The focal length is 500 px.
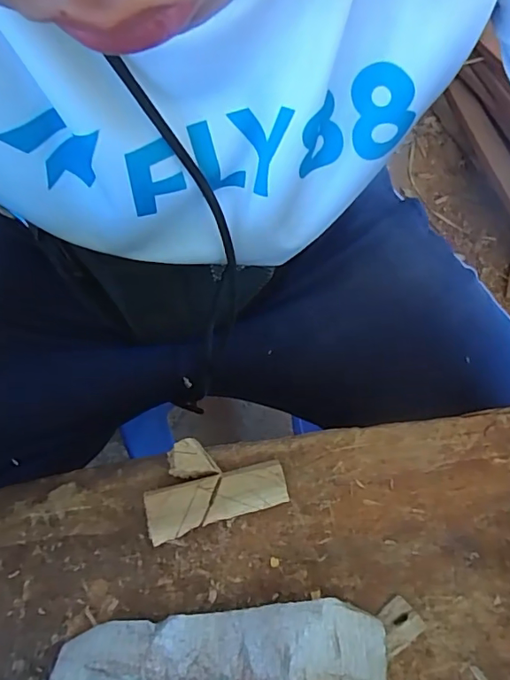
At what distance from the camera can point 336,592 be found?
203mm

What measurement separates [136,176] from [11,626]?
0.206 m

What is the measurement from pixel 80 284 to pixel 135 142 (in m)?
0.246

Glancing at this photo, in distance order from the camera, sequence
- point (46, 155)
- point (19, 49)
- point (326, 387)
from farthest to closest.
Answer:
point (326, 387) → point (46, 155) → point (19, 49)

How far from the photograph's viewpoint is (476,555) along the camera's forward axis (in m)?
0.207

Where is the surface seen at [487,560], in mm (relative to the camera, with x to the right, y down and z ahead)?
(95, 90, 206)

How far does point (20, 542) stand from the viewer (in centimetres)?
22.0

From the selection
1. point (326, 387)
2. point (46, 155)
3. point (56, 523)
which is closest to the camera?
point (56, 523)

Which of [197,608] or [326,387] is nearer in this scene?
[197,608]

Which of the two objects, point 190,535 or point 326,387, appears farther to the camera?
point 326,387

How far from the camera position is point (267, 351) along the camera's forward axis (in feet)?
1.470

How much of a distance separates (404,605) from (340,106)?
0.758ft

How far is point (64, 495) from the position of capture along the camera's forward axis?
0.231 m

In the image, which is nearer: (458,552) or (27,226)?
(458,552)

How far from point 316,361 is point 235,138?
0.746 feet

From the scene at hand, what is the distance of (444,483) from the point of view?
0.733 ft

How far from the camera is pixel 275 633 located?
18.2 cm

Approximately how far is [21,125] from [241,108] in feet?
0.347

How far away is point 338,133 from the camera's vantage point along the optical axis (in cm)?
26.8

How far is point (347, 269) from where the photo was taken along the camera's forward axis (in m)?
0.457

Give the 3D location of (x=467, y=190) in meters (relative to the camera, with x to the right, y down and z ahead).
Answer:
(0.554, -0.390, 1.316)

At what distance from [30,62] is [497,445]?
258 mm

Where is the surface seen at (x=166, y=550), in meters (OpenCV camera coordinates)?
(-0.038, 0.090, 0.215)
